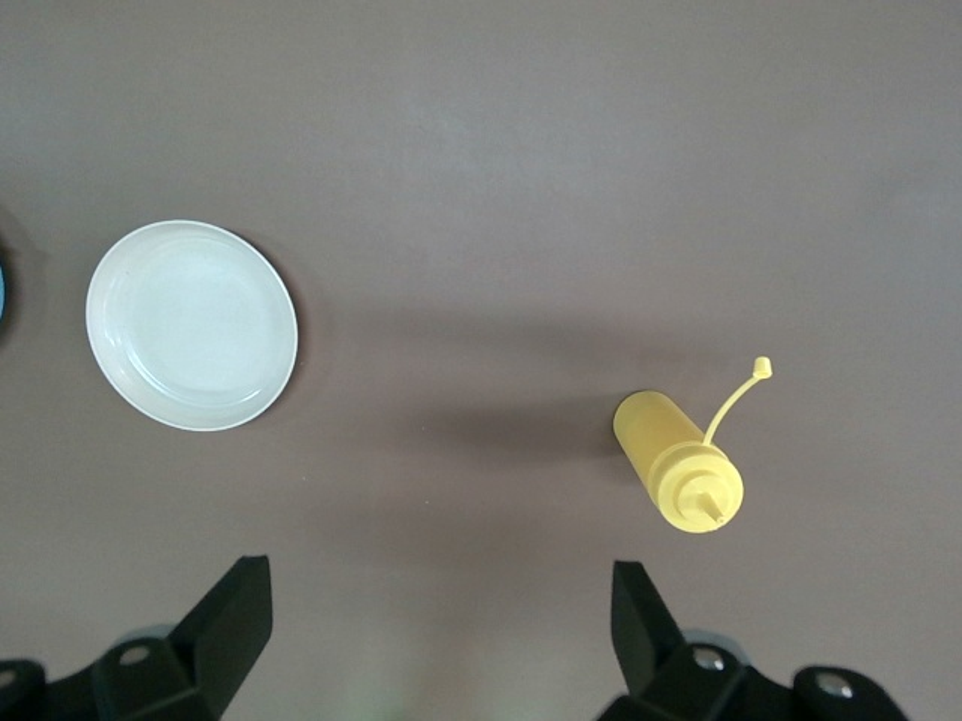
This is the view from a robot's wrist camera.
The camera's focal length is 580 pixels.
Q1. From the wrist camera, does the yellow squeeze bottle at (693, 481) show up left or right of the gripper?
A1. right

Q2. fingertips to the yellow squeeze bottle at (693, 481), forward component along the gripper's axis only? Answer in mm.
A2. 160 mm

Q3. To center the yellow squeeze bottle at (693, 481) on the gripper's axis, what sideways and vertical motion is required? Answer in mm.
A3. 130 mm to the right, 26 mm down

